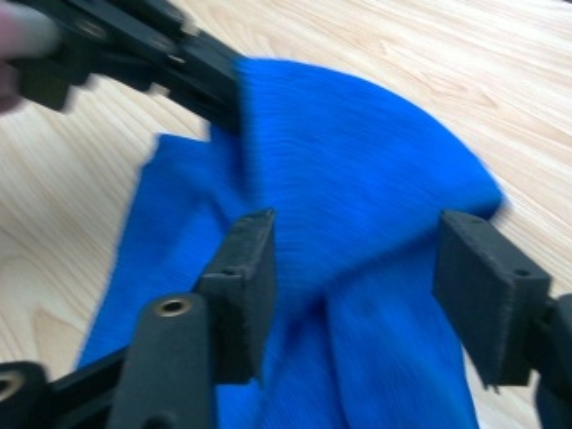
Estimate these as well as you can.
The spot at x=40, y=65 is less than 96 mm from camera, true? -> no
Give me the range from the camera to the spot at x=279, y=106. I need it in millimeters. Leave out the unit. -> 163
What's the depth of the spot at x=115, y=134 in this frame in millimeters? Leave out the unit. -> 269
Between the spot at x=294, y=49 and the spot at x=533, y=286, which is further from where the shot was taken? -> spot at x=294, y=49
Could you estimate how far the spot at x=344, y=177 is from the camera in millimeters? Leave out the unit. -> 161
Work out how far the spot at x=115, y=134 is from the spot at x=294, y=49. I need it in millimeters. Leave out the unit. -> 154
